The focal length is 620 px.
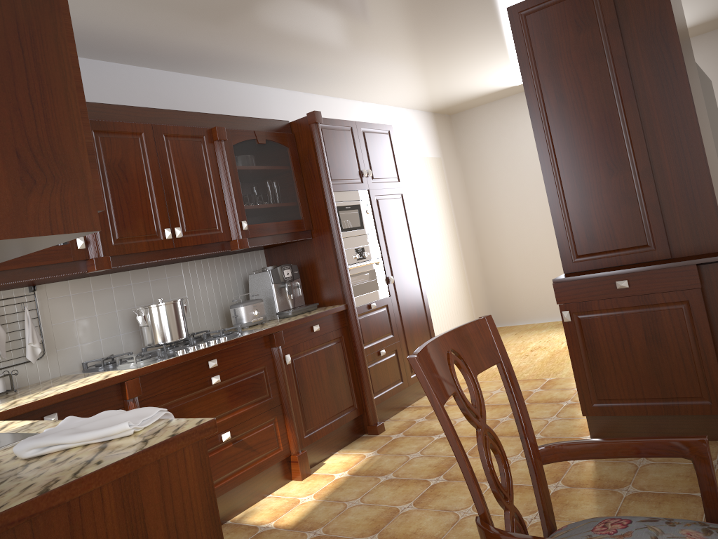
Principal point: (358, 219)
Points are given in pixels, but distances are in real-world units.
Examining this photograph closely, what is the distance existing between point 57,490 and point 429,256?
5.14 m

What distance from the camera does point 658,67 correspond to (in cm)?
285

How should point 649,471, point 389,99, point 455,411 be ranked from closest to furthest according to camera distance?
point 649,471
point 455,411
point 389,99

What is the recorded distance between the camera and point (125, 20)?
303 centimetres

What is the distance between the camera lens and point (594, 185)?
9.92ft

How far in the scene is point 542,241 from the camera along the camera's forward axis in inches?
260

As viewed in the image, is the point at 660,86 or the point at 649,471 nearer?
the point at 649,471

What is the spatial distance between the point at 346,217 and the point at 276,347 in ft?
3.71

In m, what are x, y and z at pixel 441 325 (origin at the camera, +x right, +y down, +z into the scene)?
(0.80, 1.02, 6.00)

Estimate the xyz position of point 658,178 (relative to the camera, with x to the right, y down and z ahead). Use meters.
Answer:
(1.39, -0.19, 2.88)

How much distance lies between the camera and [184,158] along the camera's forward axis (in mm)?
3225

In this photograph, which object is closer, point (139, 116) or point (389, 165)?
point (139, 116)

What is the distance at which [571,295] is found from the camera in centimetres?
296

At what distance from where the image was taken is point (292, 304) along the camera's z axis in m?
3.81

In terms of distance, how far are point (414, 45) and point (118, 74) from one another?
1961 mm

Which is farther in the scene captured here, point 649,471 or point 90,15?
point 90,15

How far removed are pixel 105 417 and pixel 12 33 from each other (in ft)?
2.83

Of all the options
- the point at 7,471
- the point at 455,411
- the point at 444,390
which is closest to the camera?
the point at 444,390

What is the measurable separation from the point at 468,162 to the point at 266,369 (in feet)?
14.4

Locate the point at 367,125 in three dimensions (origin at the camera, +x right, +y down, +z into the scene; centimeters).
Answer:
(6, -68, 451)

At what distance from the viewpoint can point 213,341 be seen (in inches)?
119

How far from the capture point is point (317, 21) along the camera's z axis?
139 inches

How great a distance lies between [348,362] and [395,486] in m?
1.00
